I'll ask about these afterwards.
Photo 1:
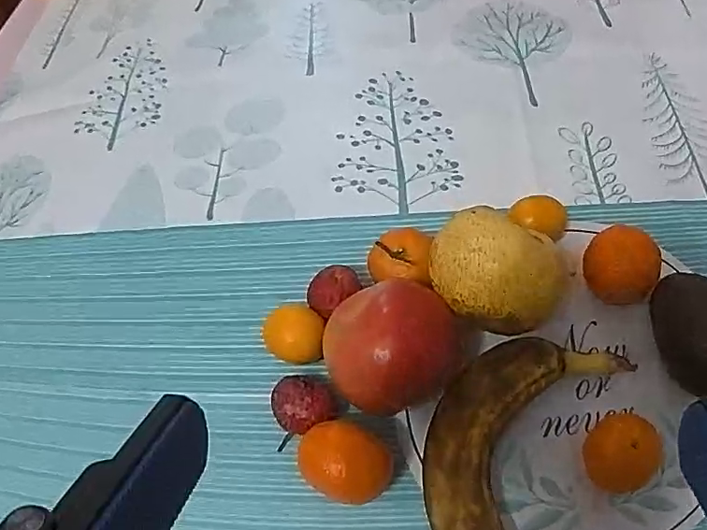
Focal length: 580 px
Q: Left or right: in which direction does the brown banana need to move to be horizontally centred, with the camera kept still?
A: left
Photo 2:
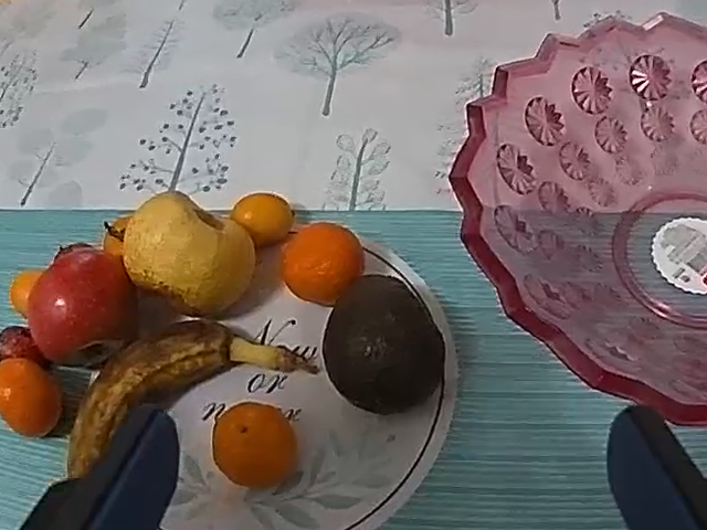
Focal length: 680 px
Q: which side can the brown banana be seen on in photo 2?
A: left
